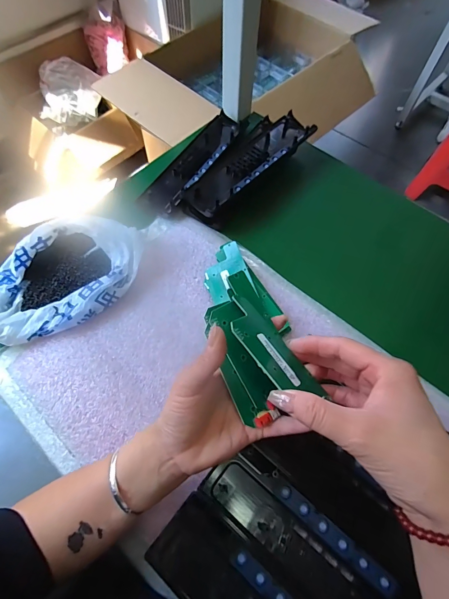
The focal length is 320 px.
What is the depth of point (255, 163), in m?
0.490
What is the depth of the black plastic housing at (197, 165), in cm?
53.0
